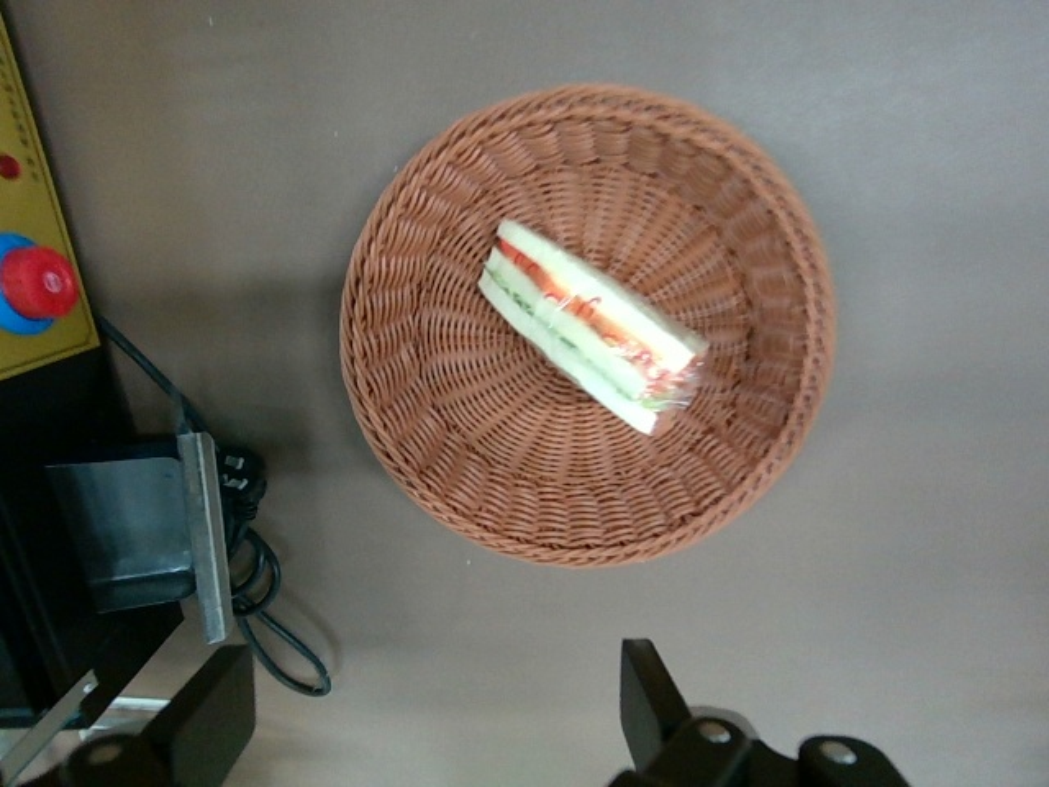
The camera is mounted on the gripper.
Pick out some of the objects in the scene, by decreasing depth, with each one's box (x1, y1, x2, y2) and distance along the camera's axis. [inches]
- brown wicker basket: [341, 85, 834, 567], 15.3 in
- wrapped sandwich: [479, 220, 708, 434], 12.2 in

